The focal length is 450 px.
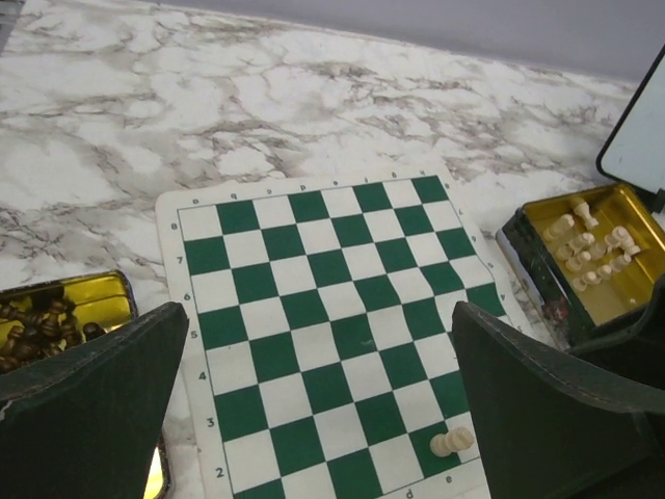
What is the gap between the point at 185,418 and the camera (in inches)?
13.71

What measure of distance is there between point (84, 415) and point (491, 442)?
0.09 m

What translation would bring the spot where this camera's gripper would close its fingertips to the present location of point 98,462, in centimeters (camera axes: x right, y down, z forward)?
(-4.5, 2.4, -5.5)

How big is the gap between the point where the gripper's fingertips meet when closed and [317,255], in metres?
0.30

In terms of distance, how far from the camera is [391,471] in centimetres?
35.9

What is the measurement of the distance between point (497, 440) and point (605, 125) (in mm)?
710

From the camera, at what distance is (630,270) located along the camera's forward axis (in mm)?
522

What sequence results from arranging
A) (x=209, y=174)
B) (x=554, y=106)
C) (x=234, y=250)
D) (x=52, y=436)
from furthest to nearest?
(x=554, y=106) → (x=209, y=174) → (x=234, y=250) → (x=52, y=436)

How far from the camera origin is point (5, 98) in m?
0.47

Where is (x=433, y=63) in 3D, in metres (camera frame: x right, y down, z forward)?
(0.147, -0.269, 0.651)

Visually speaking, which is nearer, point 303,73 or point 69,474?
point 69,474

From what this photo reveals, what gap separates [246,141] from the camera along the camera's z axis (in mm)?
502

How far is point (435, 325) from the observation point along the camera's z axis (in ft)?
1.43

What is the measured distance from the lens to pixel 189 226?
0.43 meters

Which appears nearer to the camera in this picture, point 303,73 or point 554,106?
point 303,73

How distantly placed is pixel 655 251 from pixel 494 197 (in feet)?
0.62

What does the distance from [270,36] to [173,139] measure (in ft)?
0.74

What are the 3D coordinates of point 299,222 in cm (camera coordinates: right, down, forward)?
(-3.3, -2.7, 46.1)

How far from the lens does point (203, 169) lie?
470 mm

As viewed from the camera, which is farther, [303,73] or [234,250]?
[303,73]

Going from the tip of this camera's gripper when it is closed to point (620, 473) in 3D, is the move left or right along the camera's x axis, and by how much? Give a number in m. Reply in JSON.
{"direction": "right", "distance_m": 0.045}

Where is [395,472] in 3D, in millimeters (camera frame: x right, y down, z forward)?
(51, 180, 359)

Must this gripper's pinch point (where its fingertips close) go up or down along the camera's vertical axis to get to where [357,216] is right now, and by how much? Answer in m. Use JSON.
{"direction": "up", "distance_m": 0.055}

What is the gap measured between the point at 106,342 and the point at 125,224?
34.8cm

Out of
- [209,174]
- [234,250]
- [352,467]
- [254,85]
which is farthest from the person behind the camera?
[254,85]

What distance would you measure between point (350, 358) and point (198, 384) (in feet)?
0.43

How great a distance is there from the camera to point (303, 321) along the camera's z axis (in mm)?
406
